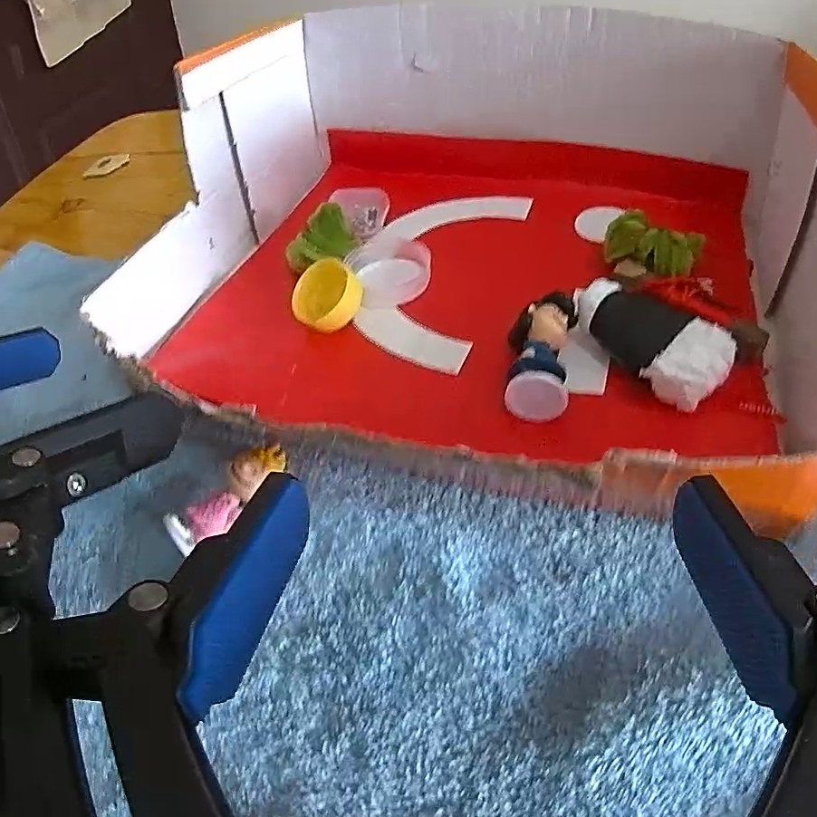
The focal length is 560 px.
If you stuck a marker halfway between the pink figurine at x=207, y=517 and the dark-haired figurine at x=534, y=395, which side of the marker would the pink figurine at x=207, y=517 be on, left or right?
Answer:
Left.
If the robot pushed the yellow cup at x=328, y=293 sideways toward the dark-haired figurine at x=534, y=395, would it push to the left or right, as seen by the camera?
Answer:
Right.
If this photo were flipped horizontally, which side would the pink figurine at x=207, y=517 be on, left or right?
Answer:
Right.
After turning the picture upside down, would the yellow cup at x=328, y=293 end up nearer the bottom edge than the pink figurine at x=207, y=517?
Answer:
Yes.
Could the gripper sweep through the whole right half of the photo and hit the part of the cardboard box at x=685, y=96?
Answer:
Yes.
